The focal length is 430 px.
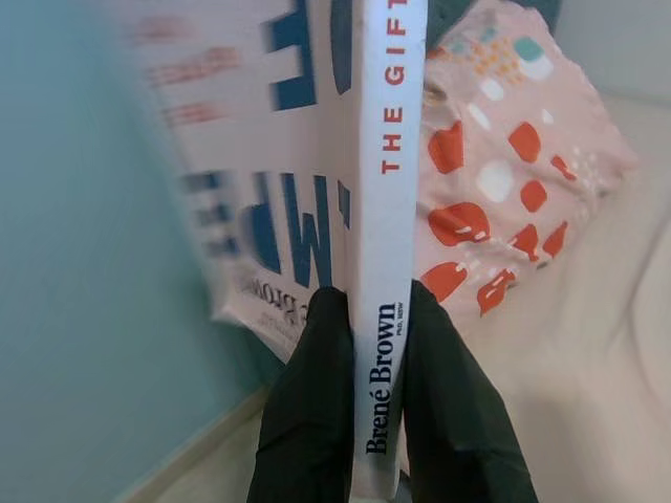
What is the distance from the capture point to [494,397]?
0.067m

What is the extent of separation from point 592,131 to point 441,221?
0.337 metres

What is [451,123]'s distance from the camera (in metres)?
0.456

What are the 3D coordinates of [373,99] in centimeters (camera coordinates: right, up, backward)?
(0.5, 2.3, -6.6)

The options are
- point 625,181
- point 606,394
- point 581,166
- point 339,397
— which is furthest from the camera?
point 625,181

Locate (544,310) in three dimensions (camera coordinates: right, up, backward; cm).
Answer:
(26.3, -7.7, -54.1)

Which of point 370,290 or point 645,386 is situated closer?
point 370,290

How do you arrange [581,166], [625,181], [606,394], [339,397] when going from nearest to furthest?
[339,397] → [606,394] → [581,166] → [625,181]

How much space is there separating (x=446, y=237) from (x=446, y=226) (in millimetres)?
12

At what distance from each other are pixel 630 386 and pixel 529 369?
0.328 feet

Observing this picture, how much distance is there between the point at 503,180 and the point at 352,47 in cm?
46.9

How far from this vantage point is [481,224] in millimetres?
470

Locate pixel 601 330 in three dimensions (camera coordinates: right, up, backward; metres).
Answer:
(0.315, -0.097, -0.506)

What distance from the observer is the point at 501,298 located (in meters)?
0.520

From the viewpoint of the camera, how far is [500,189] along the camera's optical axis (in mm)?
488

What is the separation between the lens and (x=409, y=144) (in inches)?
2.67

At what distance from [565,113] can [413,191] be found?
0.618 m

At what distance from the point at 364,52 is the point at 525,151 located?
1.679 feet

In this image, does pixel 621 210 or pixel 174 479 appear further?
pixel 174 479

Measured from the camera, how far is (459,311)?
18.56 inches

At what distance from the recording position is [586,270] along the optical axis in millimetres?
576

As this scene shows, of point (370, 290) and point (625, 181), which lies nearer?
point (370, 290)

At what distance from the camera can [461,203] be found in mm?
458
